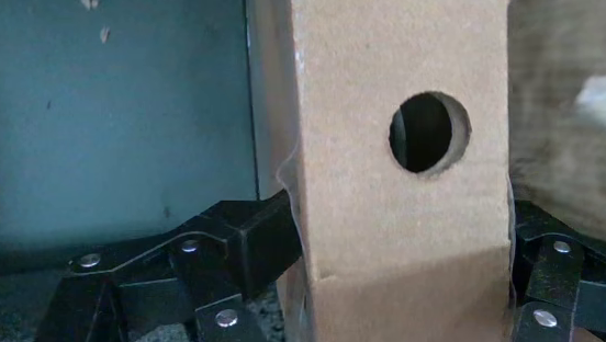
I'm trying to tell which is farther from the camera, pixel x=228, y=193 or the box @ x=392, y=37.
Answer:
Pixel x=228, y=193.
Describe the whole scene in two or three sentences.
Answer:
A robot gripper with black jointed fingers is positioned on either side of a brown cardboard object with a round hole in its face. To the left is a smooth blue-grey surface, and a blurry brownish surface is visible on the right.
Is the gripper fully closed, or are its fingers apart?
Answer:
The gripper is open, with its fingers apart on either side of the cardboard.
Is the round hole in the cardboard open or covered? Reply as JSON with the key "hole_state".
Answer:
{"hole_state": "open"}
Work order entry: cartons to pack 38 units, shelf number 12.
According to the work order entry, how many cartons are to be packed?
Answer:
The work order lists 38 units to be packed.
